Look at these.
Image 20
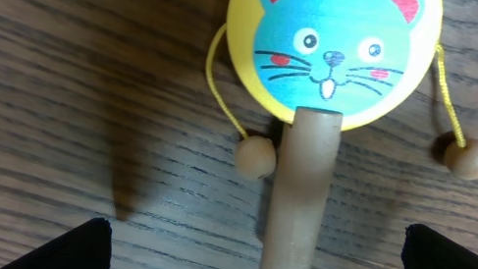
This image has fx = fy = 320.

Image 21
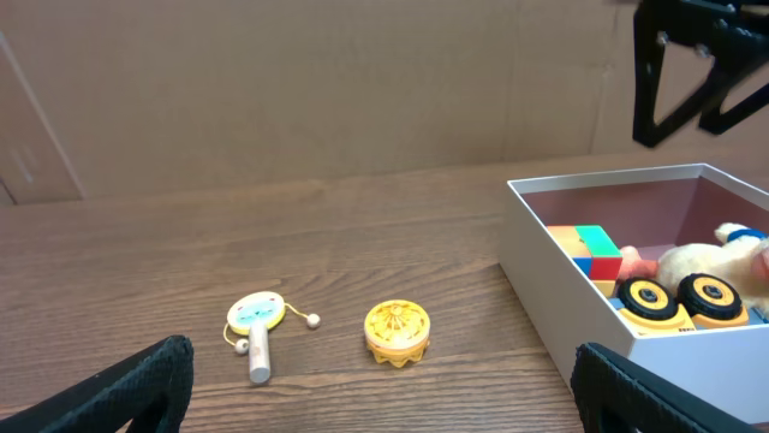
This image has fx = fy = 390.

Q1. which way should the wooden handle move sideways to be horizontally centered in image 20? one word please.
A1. left

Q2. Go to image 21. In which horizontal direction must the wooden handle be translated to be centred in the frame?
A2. right

